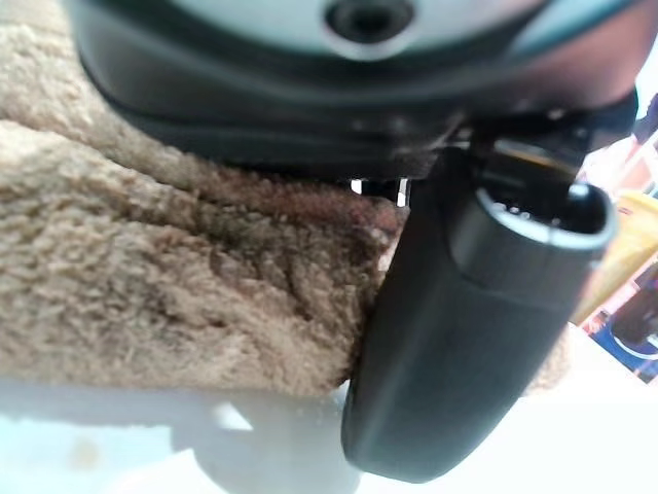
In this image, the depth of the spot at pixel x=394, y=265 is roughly 0.065 meters.
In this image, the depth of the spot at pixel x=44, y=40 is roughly 0.061 meters.
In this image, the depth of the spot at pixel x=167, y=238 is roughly 0.064 meters.
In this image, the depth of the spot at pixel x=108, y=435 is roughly 0.064 meters.
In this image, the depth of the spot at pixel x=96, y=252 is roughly 0.060 meters.
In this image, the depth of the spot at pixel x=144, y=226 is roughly 0.064 meters.
